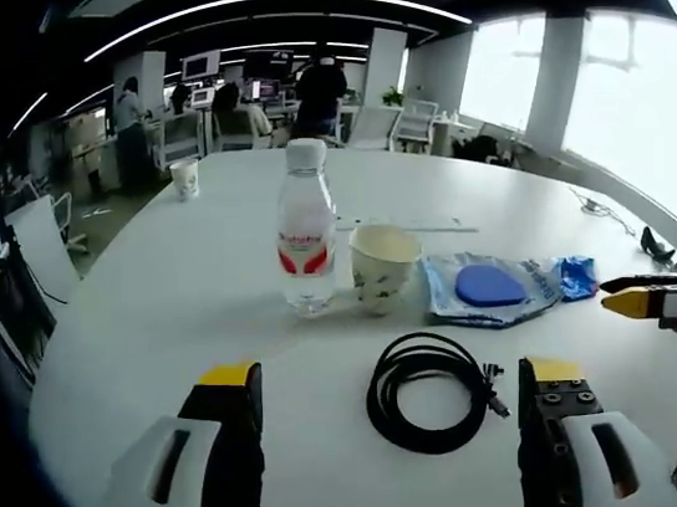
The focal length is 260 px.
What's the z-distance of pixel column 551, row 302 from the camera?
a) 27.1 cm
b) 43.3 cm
a
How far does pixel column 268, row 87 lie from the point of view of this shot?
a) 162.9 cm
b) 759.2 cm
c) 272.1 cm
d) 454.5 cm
c
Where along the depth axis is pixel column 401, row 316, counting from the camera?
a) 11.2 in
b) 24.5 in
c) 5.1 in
a
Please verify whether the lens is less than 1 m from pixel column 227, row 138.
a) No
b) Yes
a
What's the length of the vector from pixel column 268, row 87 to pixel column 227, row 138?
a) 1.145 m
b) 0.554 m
a
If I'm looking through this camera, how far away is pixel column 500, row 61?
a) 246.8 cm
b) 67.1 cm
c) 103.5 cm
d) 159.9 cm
a
